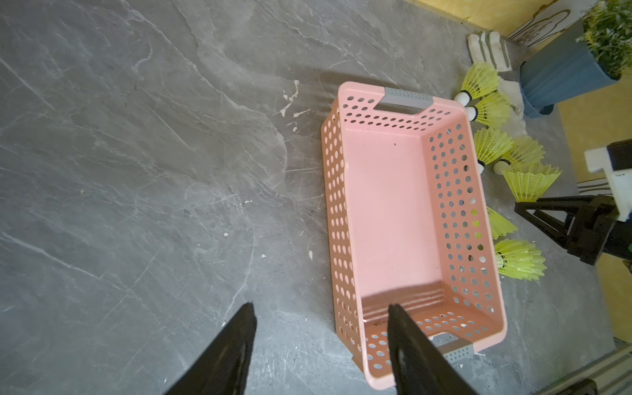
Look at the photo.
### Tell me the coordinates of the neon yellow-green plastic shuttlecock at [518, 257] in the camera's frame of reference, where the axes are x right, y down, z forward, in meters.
(0.328, 0.101, 0.358)

